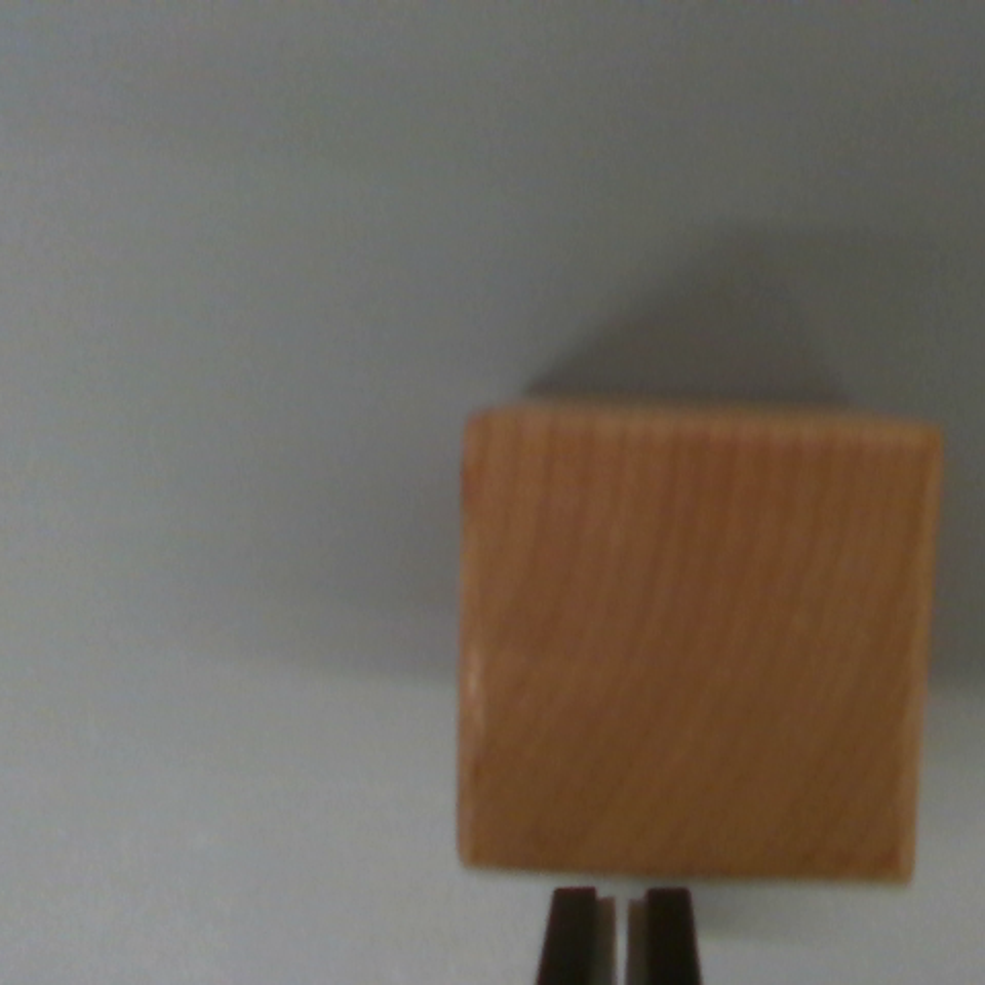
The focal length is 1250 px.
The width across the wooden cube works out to 43 millimeters.
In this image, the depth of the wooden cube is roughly 115 millimeters.
